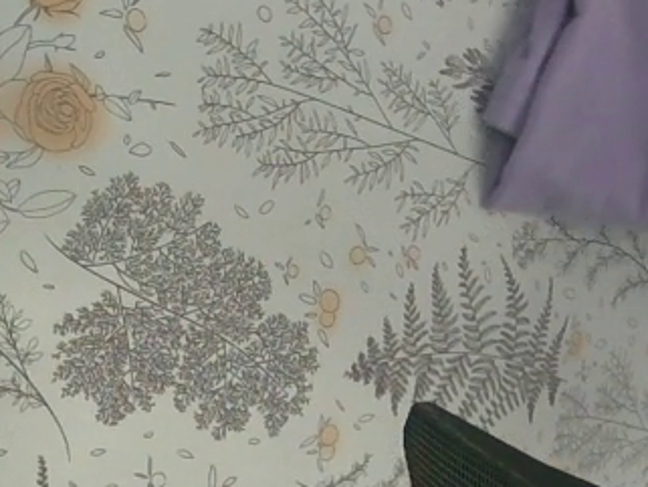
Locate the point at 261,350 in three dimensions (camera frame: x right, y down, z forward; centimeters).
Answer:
(-2.5, 4.3, 31.9)

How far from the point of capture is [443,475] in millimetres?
131

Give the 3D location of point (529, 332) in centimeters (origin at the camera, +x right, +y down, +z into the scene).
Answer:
(10.5, 4.7, 43.2)

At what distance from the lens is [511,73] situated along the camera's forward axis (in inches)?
15.44

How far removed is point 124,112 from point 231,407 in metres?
0.122

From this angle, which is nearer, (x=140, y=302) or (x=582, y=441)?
(x=140, y=302)

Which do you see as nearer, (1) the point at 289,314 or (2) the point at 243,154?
(2) the point at 243,154

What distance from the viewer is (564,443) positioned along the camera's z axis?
0.462 m

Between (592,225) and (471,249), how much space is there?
3.80 inches

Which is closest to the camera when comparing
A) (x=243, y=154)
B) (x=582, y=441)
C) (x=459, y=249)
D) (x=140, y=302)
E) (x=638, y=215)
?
(x=140, y=302)

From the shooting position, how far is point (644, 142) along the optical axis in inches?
16.63

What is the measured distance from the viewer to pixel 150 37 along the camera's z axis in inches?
10.96

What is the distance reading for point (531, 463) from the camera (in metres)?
0.114

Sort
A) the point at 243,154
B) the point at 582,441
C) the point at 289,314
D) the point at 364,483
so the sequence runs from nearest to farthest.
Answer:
1. the point at 243,154
2. the point at 289,314
3. the point at 364,483
4. the point at 582,441

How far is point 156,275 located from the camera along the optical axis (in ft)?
0.938

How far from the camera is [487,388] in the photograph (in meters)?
0.414

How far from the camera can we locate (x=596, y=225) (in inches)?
18.18

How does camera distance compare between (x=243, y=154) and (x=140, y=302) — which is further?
(x=243, y=154)

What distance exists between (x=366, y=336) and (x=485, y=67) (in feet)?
0.450

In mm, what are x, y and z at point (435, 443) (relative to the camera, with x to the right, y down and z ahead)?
(19, 34, 137)

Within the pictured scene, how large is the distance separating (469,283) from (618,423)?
0.549 feet

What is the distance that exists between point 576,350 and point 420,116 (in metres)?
0.176

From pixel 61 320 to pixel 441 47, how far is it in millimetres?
209
